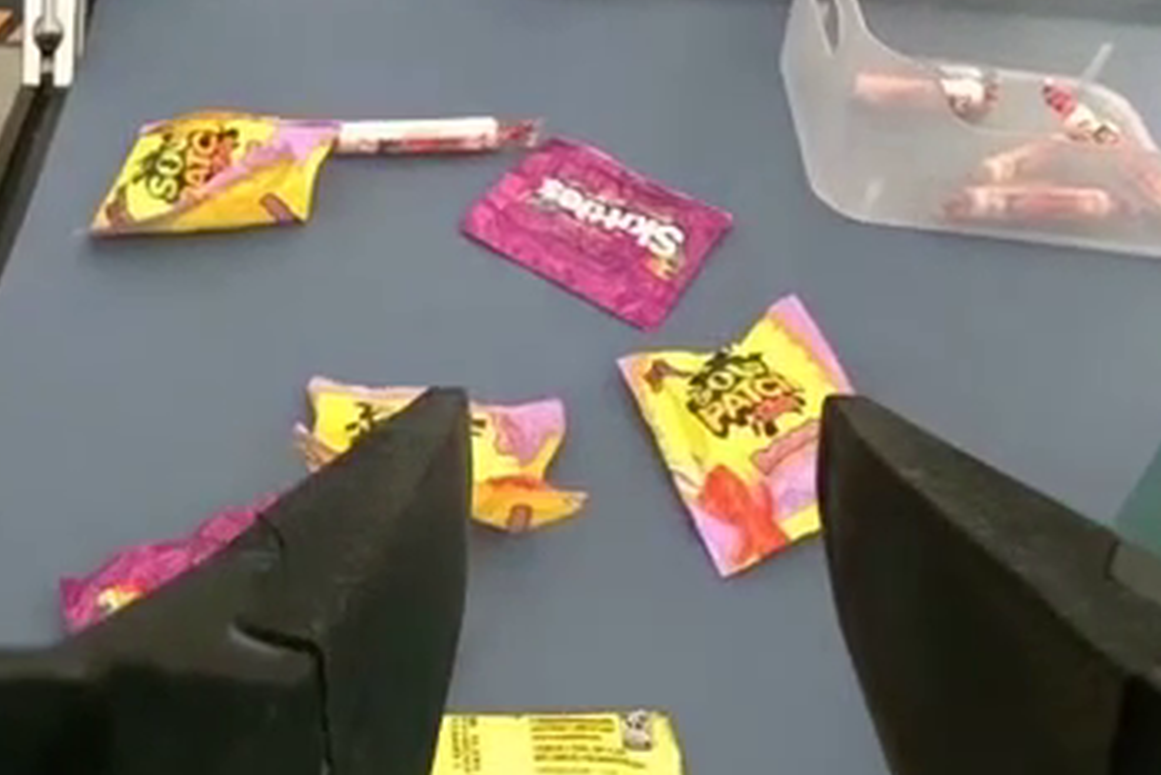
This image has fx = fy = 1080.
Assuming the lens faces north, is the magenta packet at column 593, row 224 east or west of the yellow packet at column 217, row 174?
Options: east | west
east
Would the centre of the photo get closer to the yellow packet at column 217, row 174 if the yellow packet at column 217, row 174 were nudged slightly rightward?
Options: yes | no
yes
